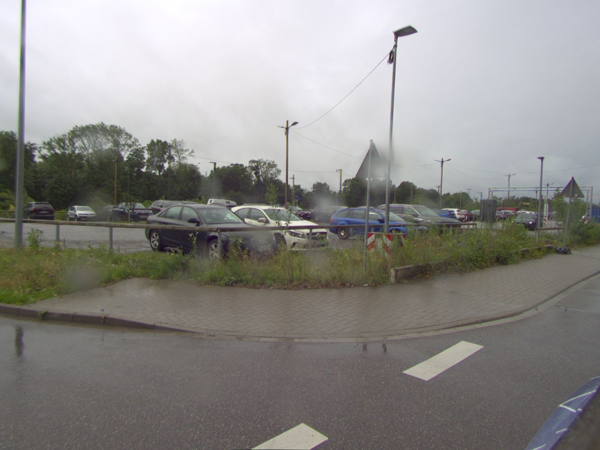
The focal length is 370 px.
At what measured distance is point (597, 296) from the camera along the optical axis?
24.5 ft

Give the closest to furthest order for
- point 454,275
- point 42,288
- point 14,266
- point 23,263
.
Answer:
point 42,288 < point 14,266 < point 23,263 < point 454,275

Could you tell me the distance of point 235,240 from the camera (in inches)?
341

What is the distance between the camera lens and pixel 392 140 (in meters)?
10.8

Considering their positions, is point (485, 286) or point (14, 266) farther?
point (485, 286)

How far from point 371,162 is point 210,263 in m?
4.02

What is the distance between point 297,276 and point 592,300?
207 inches

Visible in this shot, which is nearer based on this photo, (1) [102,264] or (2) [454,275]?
(1) [102,264]

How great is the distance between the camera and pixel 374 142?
8153 mm

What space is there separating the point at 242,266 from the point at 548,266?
28.6 feet

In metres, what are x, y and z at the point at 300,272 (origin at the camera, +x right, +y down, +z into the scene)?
(-0.01, 0.94, 7.76)

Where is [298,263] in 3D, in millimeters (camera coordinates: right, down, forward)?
(-53, 849, 8518)

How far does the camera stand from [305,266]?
313 inches

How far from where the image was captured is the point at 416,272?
844 cm

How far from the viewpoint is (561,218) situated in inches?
862

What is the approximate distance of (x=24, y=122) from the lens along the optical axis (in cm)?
937

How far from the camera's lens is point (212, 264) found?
790 cm

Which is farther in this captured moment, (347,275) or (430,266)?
(430,266)

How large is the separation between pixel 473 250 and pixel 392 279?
397cm

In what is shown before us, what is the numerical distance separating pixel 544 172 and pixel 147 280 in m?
22.3

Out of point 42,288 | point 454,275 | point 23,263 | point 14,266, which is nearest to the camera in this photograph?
point 42,288

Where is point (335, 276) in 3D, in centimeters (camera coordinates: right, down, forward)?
(72, 102, 786)

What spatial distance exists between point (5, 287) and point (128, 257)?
2822 mm
